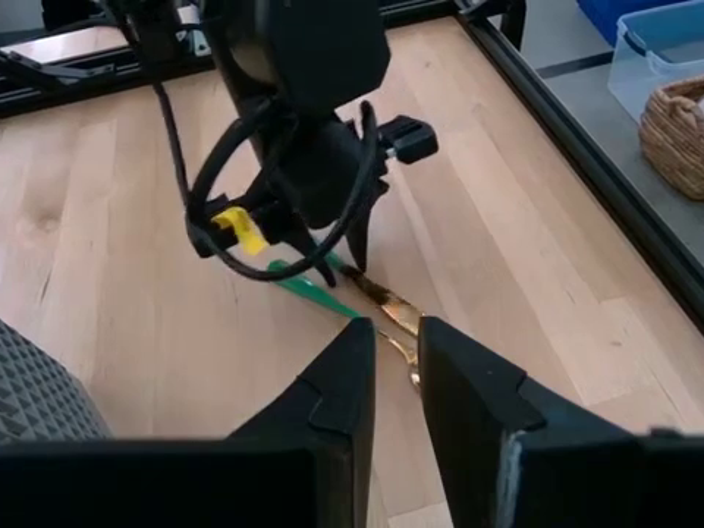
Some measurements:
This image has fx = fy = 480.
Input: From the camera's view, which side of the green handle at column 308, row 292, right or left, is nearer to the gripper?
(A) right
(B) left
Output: (A) right
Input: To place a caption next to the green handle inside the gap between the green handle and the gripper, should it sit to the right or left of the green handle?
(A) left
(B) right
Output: (B) right
